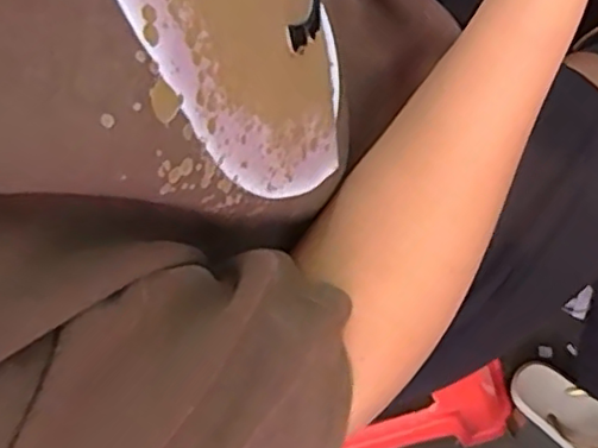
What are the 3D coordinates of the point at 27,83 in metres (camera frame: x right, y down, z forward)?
(-0.060, -0.033, 0.186)

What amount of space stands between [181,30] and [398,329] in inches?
6.16

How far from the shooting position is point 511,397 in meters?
0.992

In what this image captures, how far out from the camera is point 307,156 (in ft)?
0.988

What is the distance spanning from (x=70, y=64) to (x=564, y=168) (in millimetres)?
369

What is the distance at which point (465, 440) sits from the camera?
38.28 inches

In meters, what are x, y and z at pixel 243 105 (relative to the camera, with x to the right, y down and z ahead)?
(-0.017, -0.041, 0.254)

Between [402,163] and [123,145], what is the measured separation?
148 millimetres

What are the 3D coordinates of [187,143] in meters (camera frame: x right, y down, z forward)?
(-0.030, -0.024, 0.224)

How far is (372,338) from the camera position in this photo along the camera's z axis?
30.8 cm

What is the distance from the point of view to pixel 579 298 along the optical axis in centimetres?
105.2

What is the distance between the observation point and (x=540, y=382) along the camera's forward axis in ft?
3.234

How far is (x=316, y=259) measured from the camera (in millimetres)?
317

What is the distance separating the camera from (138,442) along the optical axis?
199 mm

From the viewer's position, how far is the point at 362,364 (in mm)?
306
